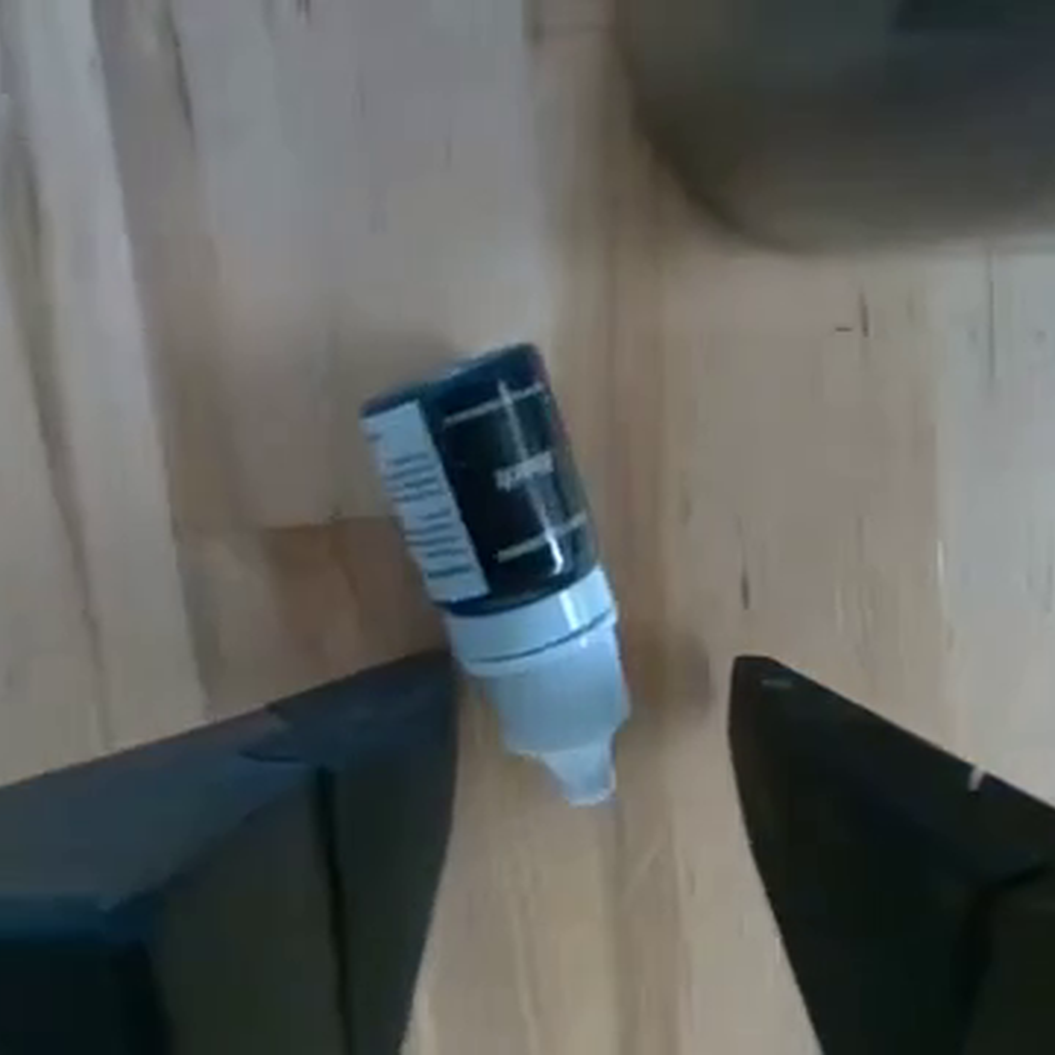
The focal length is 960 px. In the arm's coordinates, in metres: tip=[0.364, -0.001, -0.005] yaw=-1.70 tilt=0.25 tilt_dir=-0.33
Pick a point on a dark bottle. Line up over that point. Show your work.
Dark bottle: at (505, 567)
Where the gripper would land: (604, 694)
Gap right in the image ≈ -0.012 m
Gap up in the image ≈ 0.017 m
Image right, in the arm's axes = (cos(yaw), sin(yaw)) = (cos(-1.70), sin(-1.70)) = (-0.129, -0.992)
Image up, in the arm's axes = (-sin(yaw), cos(yaw)) = (0.992, -0.129)
Move = gap right · image right + gap up · image up = -0.012 · (-0.129, -0.992) + 0.017 · (0.992, -0.129) = (0.018, 0.010) m
Target = tip + move = (0.364, -0.001) + (0.018, 0.010) = (0.382, 0.009) m
Distance to move = √(0.018² + 0.010²) = 0.021 m
Lined up already (within 0.02 m)? 0.021 ≥ 0.02, so no
